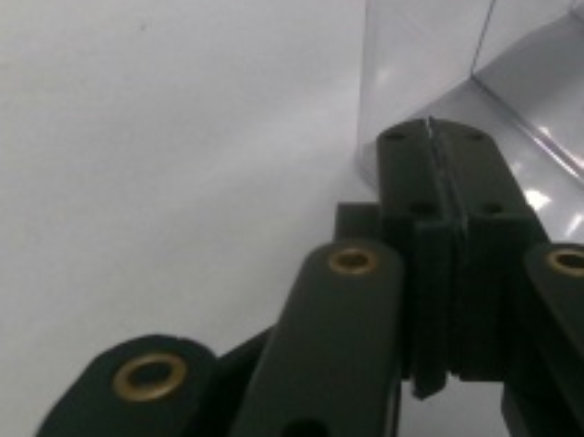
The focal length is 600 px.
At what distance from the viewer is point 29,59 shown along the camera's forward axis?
0.538 feet

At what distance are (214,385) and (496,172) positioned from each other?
58mm

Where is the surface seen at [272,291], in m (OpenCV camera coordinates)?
(-0.004, 0.015, 0.129)

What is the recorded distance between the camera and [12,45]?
6.56 inches

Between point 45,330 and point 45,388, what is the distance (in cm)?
1.2

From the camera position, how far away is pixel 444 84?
0.533ft

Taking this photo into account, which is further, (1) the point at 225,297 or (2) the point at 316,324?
(1) the point at 225,297

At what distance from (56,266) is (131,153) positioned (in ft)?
0.102

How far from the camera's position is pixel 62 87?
0.159 meters

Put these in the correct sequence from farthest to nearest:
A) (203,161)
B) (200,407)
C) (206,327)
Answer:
(203,161) > (206,327) > (200,407)

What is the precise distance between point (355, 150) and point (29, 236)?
7.4cm

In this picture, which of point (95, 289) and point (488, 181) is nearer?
point (488, 181)

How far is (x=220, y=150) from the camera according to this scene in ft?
0.483

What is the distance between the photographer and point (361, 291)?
0.075m

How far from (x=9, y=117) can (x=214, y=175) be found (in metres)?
0.052

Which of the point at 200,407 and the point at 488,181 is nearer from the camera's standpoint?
the point at 200,407

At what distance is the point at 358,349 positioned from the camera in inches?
2.55

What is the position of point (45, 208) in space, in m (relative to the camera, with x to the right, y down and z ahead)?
(-0.053, -0.002, 0.141)

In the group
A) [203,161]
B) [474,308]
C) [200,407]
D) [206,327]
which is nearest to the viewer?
[200,407]

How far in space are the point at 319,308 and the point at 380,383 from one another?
0.048 feet

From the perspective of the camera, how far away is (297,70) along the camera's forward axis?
0.159m

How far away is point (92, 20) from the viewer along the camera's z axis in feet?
0.560

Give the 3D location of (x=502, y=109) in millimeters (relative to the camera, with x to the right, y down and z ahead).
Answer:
(58, -30, 159)
